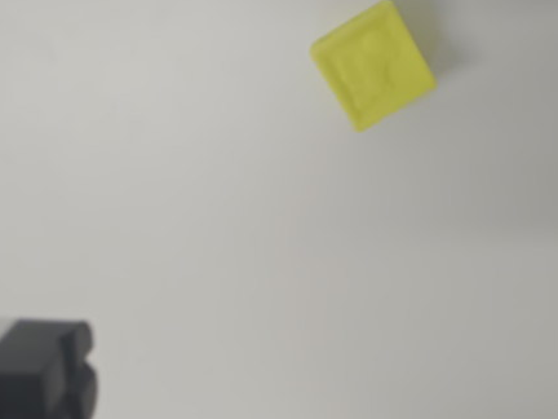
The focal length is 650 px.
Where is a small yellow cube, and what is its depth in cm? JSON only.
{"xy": [373, 64], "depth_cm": 36.4}
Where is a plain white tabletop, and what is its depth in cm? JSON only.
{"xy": [128, 113], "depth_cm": 42.5}
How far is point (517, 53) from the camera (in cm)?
41.1
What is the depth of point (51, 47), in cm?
41.4
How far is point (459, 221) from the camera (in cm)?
44.2
